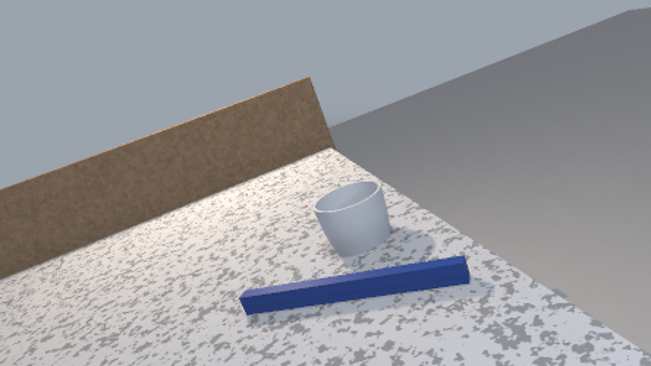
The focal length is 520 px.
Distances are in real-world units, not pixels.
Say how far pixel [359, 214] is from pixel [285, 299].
13.6 cm.

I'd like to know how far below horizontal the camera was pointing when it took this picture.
16 degrees.

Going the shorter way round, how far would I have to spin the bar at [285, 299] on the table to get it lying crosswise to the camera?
19 degrees.

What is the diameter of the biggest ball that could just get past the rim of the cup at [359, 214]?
8.6 cm.

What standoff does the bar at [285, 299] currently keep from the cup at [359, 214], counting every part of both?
8.5 cm.

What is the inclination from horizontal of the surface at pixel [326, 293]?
89 degrees.

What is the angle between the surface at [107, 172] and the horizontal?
90 degrees.

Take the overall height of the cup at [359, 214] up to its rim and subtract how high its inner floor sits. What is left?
6.3 cm.

